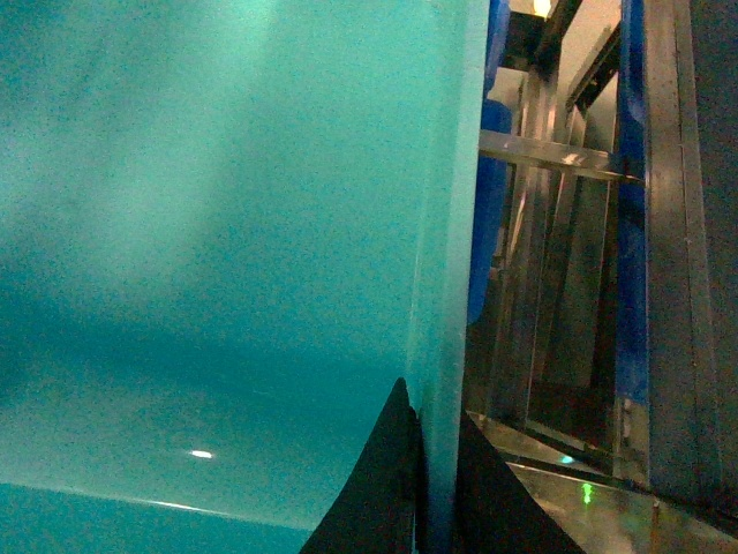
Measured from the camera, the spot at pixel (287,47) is 7.7 in away.
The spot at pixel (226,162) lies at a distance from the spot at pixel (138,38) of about 2.9 in.
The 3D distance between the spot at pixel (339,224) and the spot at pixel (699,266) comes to 8.0 in.
